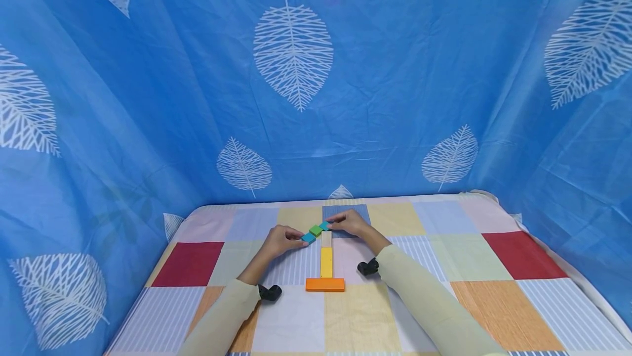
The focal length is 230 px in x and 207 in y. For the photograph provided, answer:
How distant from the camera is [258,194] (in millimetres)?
800

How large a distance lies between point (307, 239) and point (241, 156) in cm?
32.5

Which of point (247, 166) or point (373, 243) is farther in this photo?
point (247, 166)

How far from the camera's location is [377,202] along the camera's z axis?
0.764m

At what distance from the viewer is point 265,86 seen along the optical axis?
1.742 ft

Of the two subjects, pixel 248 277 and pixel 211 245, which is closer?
pixel 248 277

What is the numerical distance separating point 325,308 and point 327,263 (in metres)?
0.107

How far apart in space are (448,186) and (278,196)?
571mm

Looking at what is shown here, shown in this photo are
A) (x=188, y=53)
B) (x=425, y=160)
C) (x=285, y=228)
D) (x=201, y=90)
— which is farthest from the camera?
(x=425, y=160)

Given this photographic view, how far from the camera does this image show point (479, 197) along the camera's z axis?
2.435ft

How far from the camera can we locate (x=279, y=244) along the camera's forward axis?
580 mm

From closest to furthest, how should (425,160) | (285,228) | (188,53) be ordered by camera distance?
(188,53), (285,228), (425,160)

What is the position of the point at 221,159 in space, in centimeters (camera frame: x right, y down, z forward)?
(-27.0, -6.1, 67.9)

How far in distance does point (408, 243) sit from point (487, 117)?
41.8cm

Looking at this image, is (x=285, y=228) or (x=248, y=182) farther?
(x=248, y=182)

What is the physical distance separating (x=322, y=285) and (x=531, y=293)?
0.450 m

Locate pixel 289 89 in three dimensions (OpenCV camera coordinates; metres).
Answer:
(-0.056, -0.229, 0.541)

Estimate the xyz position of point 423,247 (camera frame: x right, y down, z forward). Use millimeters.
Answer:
(291, 204, 613)

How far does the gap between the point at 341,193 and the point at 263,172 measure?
0.275 m

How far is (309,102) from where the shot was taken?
0.562 m

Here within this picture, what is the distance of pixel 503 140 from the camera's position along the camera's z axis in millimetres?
648

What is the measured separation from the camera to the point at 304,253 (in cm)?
62.5

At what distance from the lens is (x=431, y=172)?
720 millimetres
